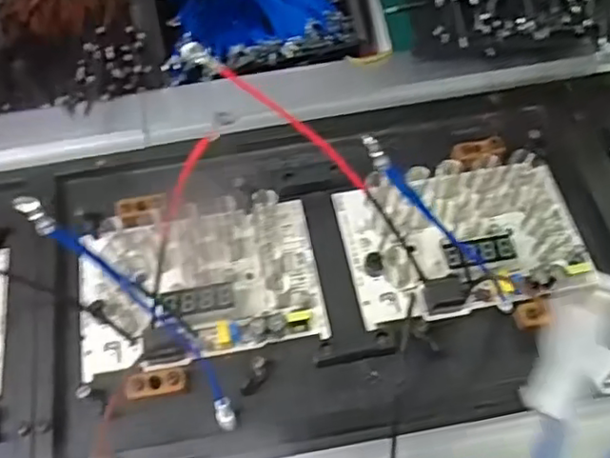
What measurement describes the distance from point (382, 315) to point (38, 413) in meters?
0.191

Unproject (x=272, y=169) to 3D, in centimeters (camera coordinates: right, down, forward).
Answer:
(-2.1, -3.8, 38.3)

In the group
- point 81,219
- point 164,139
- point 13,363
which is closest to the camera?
point 13,363

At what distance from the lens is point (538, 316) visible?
0.336 metres

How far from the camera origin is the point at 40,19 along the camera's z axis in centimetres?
48.5

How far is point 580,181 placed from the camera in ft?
1.251

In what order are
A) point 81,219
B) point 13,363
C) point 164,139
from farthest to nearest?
point 164,139
point 81,219
point 13,363

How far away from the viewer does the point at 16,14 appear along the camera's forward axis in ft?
1.591

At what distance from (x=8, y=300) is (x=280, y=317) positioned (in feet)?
0.529

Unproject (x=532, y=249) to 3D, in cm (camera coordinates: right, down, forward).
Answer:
(13.3, 1.2, 36.3)

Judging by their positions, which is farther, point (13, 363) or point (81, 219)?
point (81, 219)

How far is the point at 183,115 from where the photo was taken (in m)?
0.408

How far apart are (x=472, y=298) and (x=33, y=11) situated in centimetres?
41.0

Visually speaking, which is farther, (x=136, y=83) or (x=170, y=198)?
(x=136, y=83)

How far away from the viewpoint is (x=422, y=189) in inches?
14.76

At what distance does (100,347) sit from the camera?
337 mm

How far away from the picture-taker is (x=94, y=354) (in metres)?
0.334

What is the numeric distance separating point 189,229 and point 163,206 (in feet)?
0.083

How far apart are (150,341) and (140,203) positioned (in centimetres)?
8.6

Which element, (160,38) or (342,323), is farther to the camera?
(160,38)

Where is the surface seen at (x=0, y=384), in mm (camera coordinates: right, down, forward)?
(-168, 85, 327)

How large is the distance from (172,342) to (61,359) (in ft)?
0.199

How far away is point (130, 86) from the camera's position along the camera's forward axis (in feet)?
1.397
